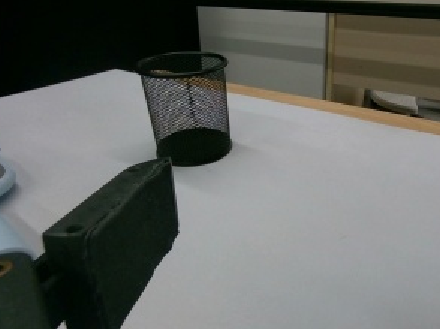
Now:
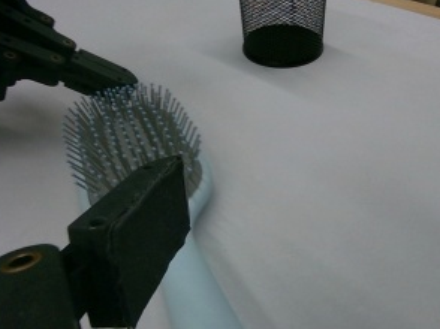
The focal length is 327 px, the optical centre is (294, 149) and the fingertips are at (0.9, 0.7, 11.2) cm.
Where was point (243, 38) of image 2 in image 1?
[156, 144]
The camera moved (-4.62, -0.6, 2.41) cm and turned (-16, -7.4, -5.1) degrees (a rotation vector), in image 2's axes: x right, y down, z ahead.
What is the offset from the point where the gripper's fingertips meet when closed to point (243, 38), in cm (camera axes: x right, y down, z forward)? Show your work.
Match in image 1: (156, 144)
Lens distortion: small
With the camera's turn undone = (156, 144) rotated by (16, 7.4, 5.1) degrees = (203, 41)
Parallax in x = 203 - 243 = -40 px
Pixels from centre = 203 - 294 = -91 px
Depth = (focal length * move right - pixels from centre * move ahead) / parallax = (327 * (-4.62) - (-91) * 2.41) / (-40) = (-1510.74 - (-219.31)) / (-40) = -1291.43 / (-40) = 32.3 cm
Right of the camera = (x - centre x) * depth / focal length = (243 - 294) * 32.3 / 327 = -5.0 cm
Down from the camera = (y - centre y) * depth / focal length = (38 - 149) * 32.3 / 327 = -11.0 cm
Offset = (right, down, depth) - fingertips = (-5.0, -11.0, 32.3) - (0.9, 0.7, 11.2) = (-5.9, -11.7, 21.1) cm
Would closing now pinch that exact spot? no
